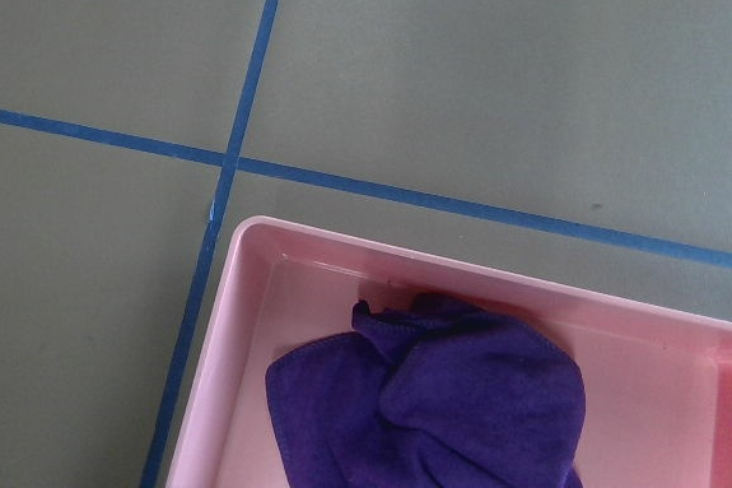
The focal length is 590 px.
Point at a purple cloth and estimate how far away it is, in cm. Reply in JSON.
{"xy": [444, 393], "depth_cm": 35.7}
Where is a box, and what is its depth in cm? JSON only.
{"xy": [657, 363], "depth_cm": 38.3}
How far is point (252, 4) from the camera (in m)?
0.453
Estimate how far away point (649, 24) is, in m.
0.442
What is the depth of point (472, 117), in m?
0.428
